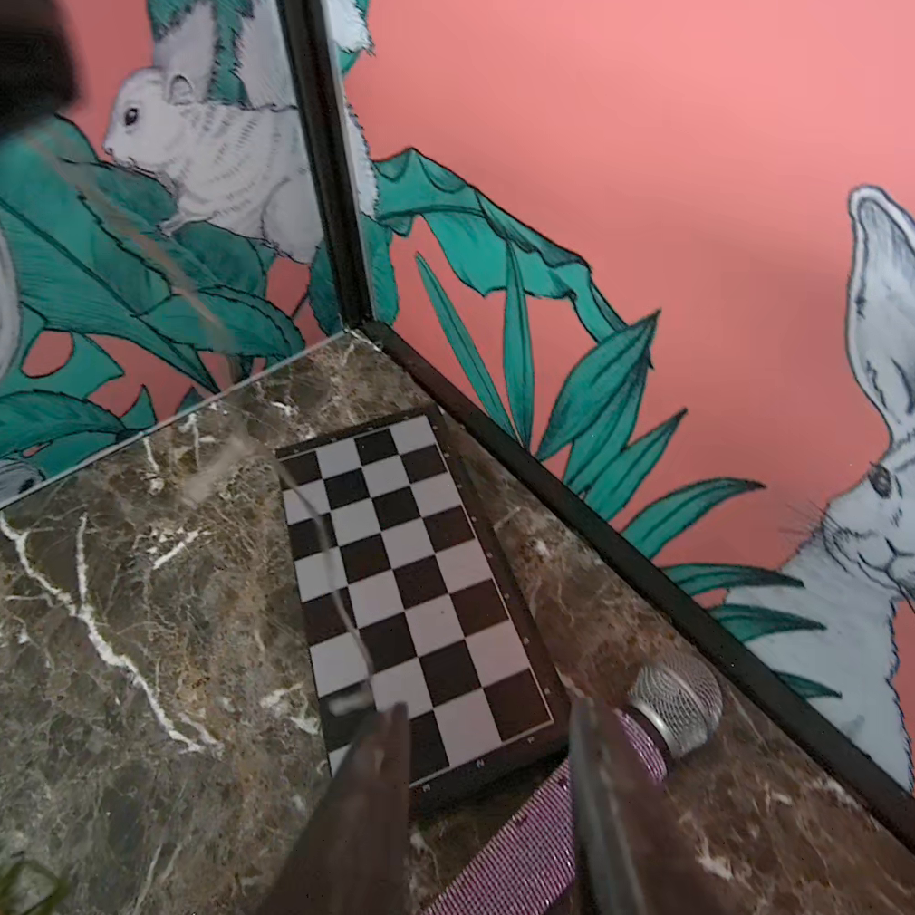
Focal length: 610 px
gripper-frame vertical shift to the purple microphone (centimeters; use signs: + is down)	25
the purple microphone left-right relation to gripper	right
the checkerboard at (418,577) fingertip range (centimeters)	34
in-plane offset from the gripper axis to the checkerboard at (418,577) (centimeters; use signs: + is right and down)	[-5, 21]
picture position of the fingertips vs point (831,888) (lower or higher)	higher
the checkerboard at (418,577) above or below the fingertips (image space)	above
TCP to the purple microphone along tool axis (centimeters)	11
